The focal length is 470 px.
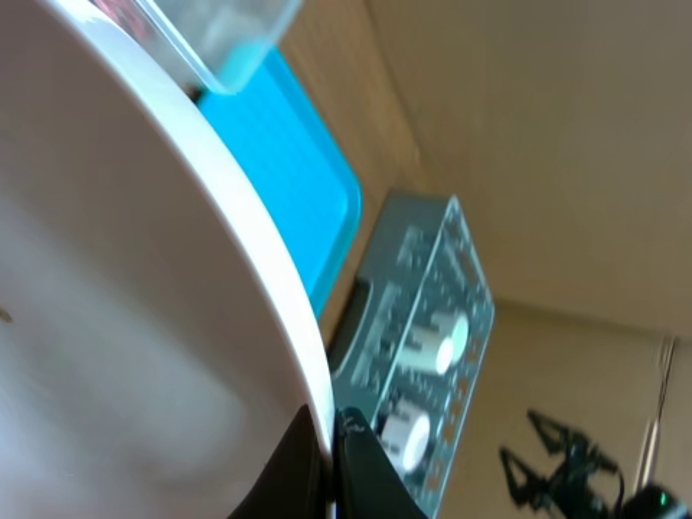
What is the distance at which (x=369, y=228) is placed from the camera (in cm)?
71.6

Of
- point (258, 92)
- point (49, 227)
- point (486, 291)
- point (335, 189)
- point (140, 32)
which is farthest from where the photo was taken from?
point (486, 291)

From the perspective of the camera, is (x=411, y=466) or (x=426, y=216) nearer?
(x=426, y=216)

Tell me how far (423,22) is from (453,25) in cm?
3.8

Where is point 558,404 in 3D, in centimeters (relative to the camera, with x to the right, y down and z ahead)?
(50.6, 34.6, 112.6)

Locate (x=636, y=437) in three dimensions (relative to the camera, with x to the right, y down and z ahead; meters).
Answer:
(0.645, 0.396, 1.050)

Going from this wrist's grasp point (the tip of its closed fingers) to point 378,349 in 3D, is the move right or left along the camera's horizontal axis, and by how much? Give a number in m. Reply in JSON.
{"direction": "right", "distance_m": 0.048}

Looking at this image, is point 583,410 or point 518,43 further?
point 583,410

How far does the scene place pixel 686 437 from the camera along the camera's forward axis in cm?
102.2

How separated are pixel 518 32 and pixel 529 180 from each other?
279 millimetres

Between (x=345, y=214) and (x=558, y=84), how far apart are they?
0.316 m

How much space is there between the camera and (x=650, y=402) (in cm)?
106.9

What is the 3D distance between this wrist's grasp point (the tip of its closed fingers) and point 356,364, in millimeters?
559

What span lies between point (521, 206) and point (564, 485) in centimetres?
45.2

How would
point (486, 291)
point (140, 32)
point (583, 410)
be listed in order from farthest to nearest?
point (583, 410) > point (486, 291) > point (140, 32)

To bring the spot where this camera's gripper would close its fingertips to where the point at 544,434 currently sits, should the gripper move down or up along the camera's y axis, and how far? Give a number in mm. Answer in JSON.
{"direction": "down", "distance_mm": 220}

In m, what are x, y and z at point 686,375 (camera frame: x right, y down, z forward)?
(0.769, 0.262, 1.070)

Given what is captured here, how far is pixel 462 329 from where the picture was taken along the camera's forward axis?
0.910 metres

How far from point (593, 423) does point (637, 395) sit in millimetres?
118

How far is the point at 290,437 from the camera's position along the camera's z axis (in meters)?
0.076

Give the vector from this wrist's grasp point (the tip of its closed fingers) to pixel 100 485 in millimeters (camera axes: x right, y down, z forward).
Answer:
(-71, 35, 44)

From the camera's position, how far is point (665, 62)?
522 millimetres

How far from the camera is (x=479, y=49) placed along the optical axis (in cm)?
59.4

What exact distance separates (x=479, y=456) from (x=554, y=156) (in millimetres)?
753

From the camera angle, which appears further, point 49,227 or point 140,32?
point 140,32

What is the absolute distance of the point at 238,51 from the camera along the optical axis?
41.5 cm

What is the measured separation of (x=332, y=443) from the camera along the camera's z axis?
7.7 centimetres
